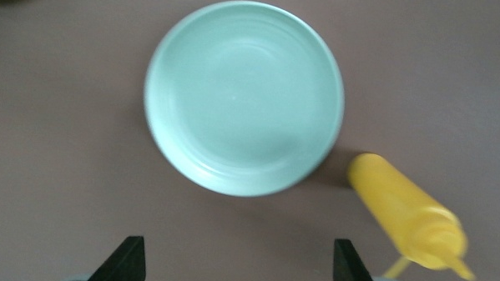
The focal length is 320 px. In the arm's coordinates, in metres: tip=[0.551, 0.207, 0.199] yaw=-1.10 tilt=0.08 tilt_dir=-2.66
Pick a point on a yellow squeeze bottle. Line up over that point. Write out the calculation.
Yellow squeeze bottle: pixel (425, 231)
Where the gripper would land: (251, 147)
Error right in the image ≈ 0.124 m
Error up in the image ≈ -0.025 m
Image right, in the arm's axes = (cos(yaw), sin(yaw)) = (cos(-1.10), sin(-1.10)) = (0.454, -0.891)
Image up, in the arm's axes = (-sin(yaw), cos(yaw)) = (0.891, 0.454)
Move = error right × image right + error up × image up = 0.124 × (0.454, -0.891) + (-0.025) × (0.891, 0.454) = (0.034, -0.122) m
New position = tip + move = (0.551, 0.207) + (0.034, -0.122) = (0.585, 0.085) m
Length of the move = √(0.034² + (-0.122)²) = 0.127 m
Already lined up (within 0.02 m)? 0.127 ≥ 0.02, so no
